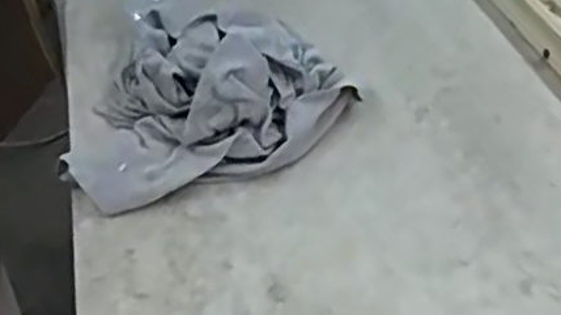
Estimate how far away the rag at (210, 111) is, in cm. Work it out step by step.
Edge pixels: (101, 102), (359, 100)
Actual size ≈ 17.3 cm
Size in pixels = √((359 − 101)² + (102 − 100)²) = 258 px
Focal length ≈ 760 px
Distance from the camera = focal length × actual size ÷ size in pixels = 760 × 17.3 ÷ 258 = 51.0 cm
